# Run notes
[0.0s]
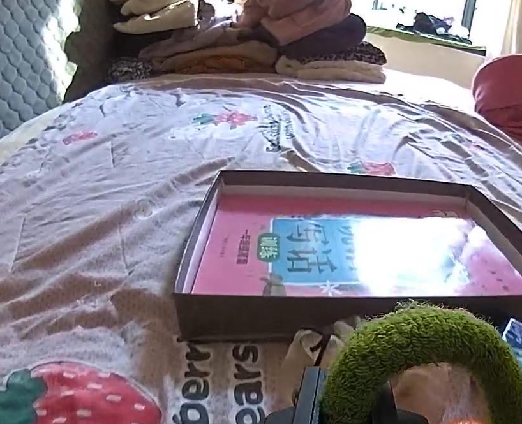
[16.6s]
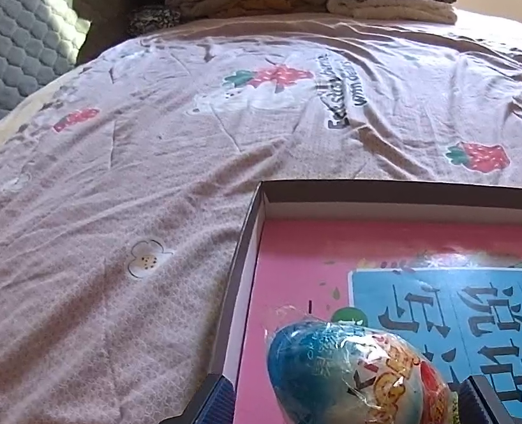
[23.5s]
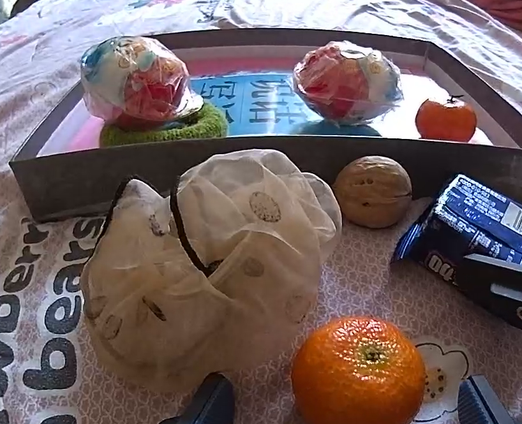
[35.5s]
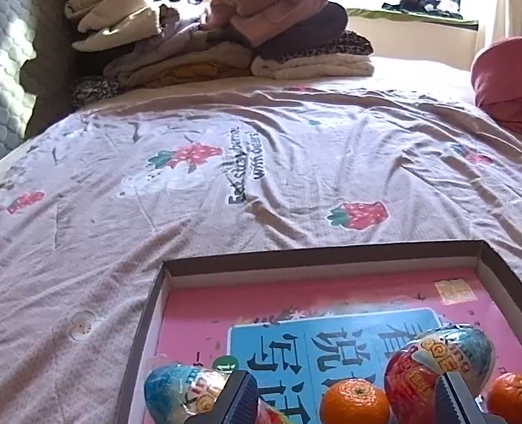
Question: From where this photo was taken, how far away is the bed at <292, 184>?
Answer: 0.499 m

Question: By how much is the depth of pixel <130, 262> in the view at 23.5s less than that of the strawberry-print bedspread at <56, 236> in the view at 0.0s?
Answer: 0.239 m

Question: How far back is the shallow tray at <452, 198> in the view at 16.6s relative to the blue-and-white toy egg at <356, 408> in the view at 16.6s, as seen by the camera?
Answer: 0.157 m

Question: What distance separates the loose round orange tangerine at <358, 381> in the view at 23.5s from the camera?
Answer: 0.094 m

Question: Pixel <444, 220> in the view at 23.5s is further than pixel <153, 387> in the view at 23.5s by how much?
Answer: 0.022 m

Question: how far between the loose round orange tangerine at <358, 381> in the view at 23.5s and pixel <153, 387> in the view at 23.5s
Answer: 0.066 m

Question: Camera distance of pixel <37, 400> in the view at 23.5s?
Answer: 0.112 m

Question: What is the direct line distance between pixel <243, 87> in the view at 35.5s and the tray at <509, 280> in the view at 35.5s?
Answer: 0.782 m

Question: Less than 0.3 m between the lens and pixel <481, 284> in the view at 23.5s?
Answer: Yes

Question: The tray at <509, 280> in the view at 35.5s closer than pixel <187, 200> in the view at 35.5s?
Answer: Yes

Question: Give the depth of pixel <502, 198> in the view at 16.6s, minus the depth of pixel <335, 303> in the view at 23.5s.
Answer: 0.108 m

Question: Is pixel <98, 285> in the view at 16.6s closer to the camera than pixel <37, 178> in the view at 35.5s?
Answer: Yes

